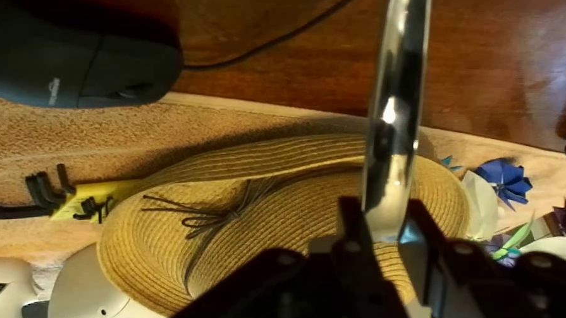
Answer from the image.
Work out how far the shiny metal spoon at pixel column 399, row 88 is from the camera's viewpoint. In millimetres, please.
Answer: 147 millimeters
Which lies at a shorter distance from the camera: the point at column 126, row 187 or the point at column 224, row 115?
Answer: the point at column 224, row 115
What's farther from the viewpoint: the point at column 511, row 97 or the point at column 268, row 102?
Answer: the point at column 511, row 97
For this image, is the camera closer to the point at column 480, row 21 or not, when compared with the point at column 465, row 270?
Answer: nope
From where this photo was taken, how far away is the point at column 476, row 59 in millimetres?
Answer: 294 millimeters
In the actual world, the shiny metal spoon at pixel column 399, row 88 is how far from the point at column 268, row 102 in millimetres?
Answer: 162 millimeters
